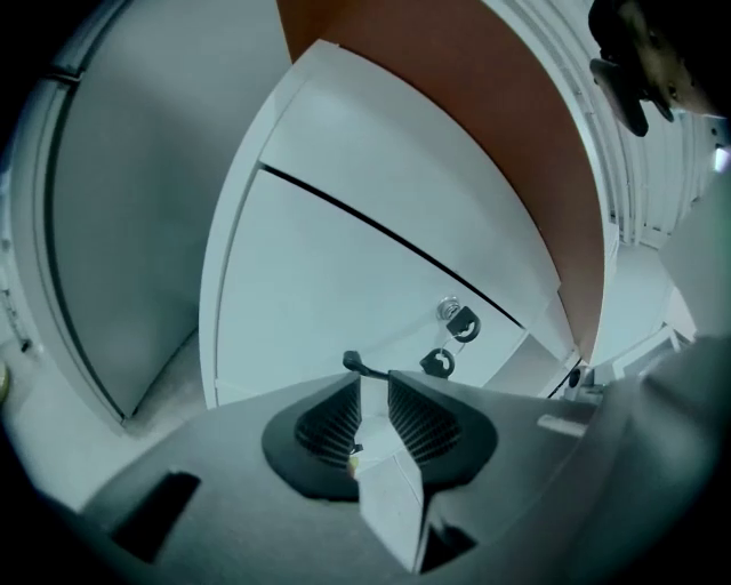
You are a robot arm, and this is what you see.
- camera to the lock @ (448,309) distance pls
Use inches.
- 5 in
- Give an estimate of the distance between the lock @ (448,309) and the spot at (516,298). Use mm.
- 91 mm
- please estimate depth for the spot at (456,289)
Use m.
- 0.12 m
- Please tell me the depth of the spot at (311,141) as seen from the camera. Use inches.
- 3 in
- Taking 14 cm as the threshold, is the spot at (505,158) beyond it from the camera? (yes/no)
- no
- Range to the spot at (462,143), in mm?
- 77 mm
